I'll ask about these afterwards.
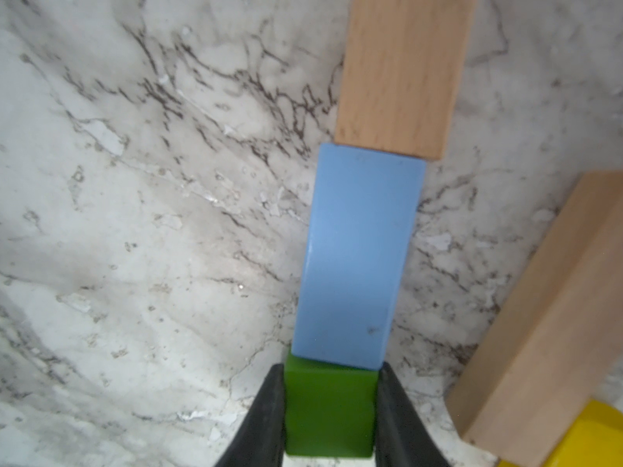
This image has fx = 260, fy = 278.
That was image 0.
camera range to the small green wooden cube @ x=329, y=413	84 millimetres
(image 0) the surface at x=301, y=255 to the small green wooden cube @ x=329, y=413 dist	48 millimetres
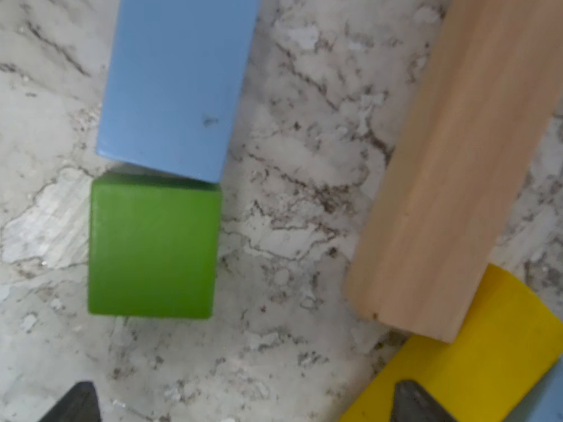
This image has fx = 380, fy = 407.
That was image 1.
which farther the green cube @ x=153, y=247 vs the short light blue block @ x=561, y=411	The short light blue block
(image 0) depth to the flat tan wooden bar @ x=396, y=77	64 millimetres
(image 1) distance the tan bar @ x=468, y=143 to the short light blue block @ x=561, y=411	84 millimetres
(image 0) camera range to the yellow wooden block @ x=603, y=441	81 millimetres
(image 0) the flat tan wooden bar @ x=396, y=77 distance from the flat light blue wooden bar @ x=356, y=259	45 millimetres
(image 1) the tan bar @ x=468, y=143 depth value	99 millimetres
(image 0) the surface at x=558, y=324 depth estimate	74 millimetres
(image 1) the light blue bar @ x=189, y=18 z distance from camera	76 millimetres
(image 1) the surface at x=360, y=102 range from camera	105 millimetres
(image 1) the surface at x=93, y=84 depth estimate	88 millimetres
